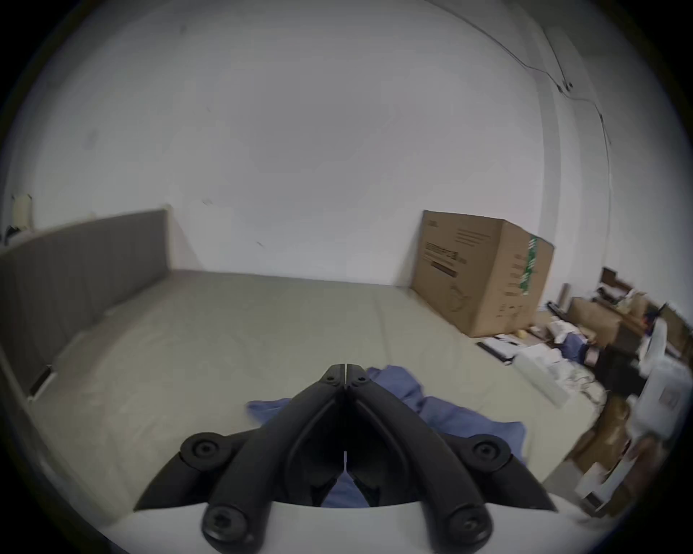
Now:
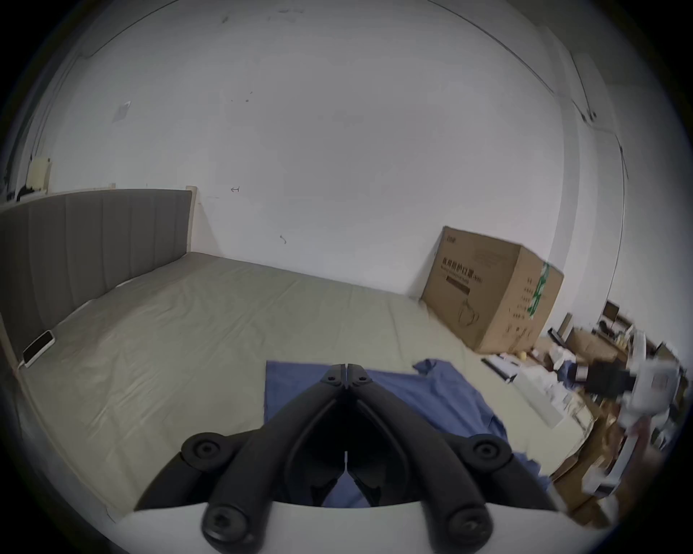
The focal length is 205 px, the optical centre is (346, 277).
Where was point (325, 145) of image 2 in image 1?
[292, 145]
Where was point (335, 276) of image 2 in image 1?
[319, 275]
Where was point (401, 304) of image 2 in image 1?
[388, 296]
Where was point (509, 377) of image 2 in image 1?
[508, 358]
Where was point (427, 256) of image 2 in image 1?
[410, 243]
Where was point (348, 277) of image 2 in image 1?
[332, 274]
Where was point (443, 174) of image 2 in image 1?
[417, 157]
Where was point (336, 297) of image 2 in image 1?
[320, 297]
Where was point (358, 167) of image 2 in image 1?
[328, 162]
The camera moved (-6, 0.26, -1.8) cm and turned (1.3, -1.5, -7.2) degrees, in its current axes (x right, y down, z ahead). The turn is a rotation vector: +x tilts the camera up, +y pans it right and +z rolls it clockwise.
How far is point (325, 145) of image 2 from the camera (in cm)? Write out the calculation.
Match in image 1: (292, 145)
Lens distortion: too large to triangulate
Depth by eye ≈ 95.3 cm
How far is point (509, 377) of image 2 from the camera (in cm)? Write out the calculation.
Match in image 1: (508, 358)
Lens distortion: too large to triangulate
Depth by eye ≈ 57.0 cm
